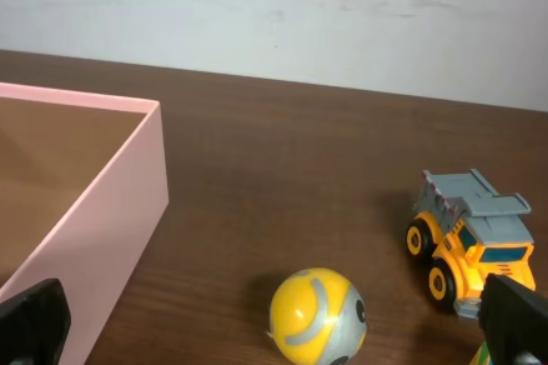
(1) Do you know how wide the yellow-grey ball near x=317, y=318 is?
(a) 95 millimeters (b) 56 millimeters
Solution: b
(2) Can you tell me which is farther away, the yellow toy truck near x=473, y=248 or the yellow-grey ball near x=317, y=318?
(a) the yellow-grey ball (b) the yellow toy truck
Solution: b
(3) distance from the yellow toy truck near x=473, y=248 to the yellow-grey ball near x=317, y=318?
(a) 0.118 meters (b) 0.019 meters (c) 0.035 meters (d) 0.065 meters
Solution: a
